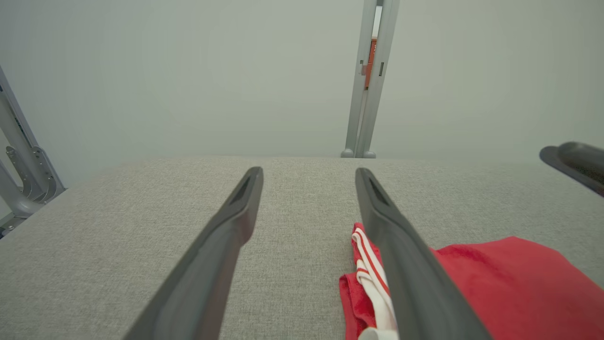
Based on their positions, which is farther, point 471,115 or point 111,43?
point 471,115

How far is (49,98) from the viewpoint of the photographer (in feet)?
2.078

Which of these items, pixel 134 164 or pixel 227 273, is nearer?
pixel 227 273

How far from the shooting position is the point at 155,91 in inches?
25.11

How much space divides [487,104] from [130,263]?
87.3 cm

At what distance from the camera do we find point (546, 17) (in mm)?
549

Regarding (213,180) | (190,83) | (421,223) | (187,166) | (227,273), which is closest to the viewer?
(227,273)

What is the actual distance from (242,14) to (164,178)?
0.442 m

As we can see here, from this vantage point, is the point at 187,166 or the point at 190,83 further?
the point at 190,83

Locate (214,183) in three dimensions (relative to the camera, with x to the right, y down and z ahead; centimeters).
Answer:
(-12.5, 3.3, 32.8)

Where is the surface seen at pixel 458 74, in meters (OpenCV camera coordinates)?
(0.425, -0.235, 0.620)

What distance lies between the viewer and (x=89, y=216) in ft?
0.885

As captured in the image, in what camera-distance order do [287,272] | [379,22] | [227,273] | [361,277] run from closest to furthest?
[227,273] → [361,277] → [287,272] → [379,22]

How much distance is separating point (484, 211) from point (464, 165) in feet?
0.492

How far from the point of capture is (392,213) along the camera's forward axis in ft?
0.259

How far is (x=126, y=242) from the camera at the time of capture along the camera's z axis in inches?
9.15

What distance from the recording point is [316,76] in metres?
0.630

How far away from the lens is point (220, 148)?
727 mm

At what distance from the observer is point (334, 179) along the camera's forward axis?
348mm

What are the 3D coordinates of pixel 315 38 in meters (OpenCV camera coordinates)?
(0.035, -0.311, 0.584)

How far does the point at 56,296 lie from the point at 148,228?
8.9 centimetres

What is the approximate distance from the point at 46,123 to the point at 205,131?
49.6 centimetres

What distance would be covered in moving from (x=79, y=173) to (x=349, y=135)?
0.911 metres
